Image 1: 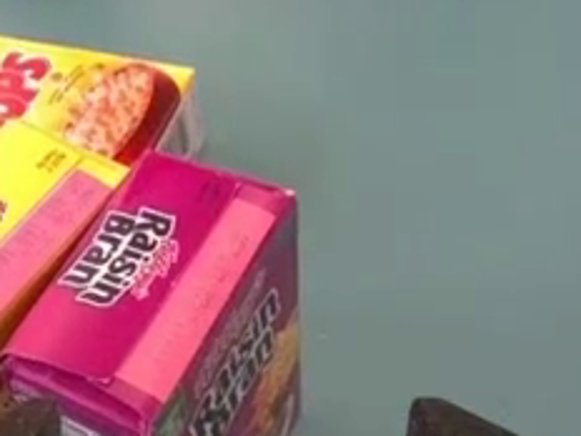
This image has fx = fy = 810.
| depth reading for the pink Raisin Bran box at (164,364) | 169 millimeters |
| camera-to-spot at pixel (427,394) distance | 299 millimeters |
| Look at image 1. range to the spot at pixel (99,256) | 186 millimeters |
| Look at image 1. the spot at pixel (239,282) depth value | 185 millimeters |
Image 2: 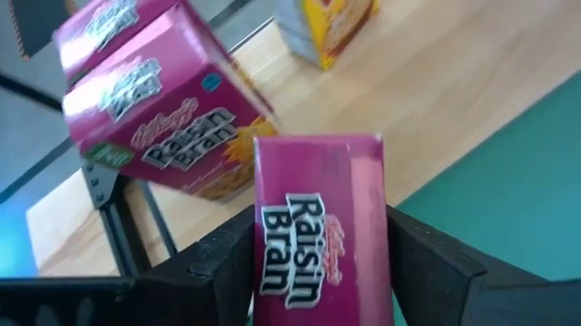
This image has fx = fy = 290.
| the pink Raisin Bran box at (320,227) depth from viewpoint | 82 millimeters |
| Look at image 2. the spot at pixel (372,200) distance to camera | 85 millimeters |
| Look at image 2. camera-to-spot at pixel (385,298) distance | 81 millimeters |
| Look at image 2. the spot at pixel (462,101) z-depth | 208 millimeters |
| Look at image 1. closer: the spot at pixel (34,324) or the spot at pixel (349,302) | The spot at pixel (34,324) |
